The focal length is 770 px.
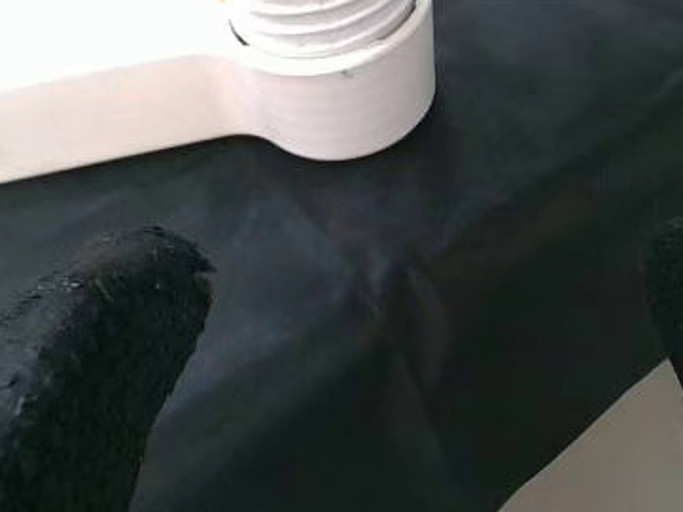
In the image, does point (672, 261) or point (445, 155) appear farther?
point (445, 155)

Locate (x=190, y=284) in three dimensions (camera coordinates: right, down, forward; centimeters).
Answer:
(-2.0, 0.4, 10.4)

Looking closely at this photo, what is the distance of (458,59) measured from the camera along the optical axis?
0.266m

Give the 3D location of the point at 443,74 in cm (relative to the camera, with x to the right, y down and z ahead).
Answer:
(3.6, -6.3, 26.3)

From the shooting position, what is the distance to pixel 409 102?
0.784 ft

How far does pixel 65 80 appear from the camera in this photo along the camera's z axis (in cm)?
23.7

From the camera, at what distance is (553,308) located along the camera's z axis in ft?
0.821

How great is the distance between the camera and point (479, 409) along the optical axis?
25.1 cm

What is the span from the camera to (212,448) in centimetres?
22.3

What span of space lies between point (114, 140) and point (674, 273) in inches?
8.12

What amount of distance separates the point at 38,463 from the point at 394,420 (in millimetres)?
184

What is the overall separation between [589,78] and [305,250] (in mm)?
112

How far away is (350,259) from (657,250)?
0.139 m

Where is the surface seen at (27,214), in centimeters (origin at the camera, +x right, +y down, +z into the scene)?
(-10.7, -1.5, 26.5)

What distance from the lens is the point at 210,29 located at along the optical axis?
231 millimetres

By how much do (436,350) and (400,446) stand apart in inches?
1.29

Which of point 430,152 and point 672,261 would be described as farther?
point 430,152

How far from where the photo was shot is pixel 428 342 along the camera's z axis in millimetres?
238

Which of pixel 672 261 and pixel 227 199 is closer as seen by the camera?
pixel 672 261

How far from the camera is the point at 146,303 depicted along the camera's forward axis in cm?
8.9
